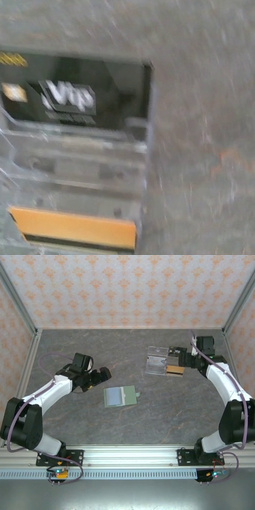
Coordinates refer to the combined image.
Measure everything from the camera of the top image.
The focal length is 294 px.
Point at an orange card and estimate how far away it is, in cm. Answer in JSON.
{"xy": [74, 232], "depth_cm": 21.2}
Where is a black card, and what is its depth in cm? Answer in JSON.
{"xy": [74, 92], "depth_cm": 16.4}
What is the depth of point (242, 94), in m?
0.270
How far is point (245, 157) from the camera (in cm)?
25.5
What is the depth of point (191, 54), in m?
0.281
